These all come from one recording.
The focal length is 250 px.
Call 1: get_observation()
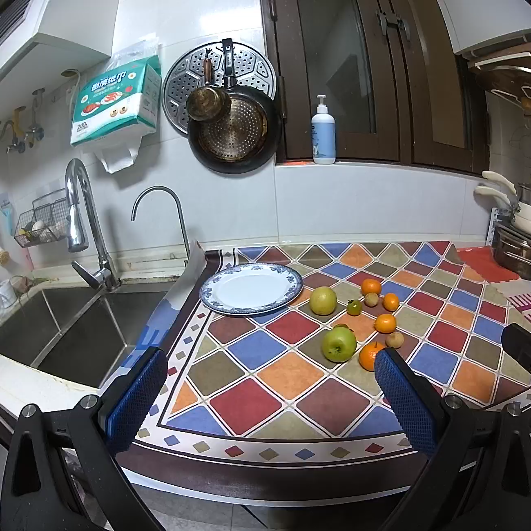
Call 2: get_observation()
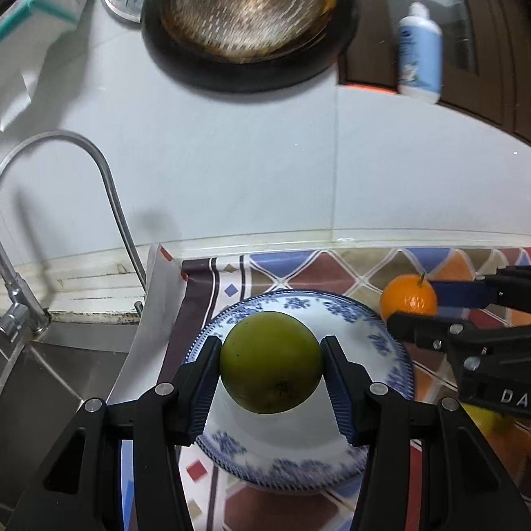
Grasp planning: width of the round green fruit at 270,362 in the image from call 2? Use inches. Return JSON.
{"answer_in": 1.8}

